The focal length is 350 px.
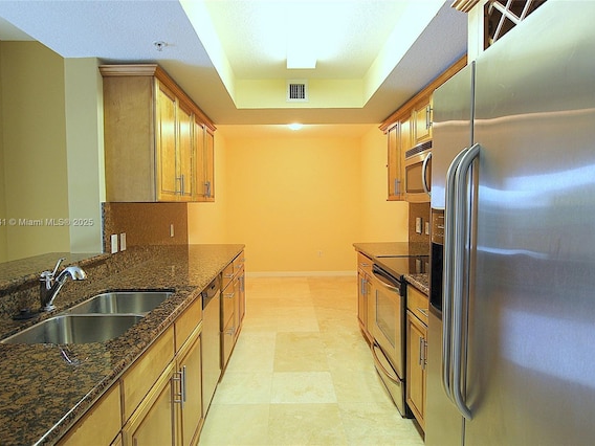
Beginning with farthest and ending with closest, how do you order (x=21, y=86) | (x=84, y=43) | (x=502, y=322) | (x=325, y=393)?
(x=21, y=86)
(x=325, y=393)
(x=84, y=43)
(x=502, y=322)

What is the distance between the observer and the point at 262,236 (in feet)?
21.5

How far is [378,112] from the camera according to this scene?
138 inches

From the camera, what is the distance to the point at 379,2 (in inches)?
82.1

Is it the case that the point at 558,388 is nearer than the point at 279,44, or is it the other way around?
the point at 558,388

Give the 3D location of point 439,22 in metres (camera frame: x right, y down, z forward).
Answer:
(0.73, -1.03, 1.80)

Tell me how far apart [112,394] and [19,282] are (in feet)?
2.92

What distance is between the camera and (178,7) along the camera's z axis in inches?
65.6

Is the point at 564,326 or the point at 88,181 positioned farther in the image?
the point at 88,181

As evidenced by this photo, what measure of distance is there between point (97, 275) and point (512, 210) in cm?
227

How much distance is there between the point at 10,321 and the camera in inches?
55.5

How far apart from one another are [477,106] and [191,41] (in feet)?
5.47

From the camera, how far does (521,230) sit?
2.59ft

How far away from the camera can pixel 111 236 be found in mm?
2392

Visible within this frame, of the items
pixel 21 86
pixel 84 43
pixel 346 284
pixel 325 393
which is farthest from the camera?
pixel 346 284

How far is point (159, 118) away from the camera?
95.2 inches

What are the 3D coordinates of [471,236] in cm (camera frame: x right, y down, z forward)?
(47, 4, 95)

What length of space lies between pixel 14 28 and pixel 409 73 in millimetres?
3212

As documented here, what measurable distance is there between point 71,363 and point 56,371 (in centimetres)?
5

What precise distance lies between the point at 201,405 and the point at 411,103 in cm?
273

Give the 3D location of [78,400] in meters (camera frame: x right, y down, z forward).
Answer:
(-0.51, 0.41, 0.80)

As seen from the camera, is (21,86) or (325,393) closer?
(325,393)

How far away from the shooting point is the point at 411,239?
376cm
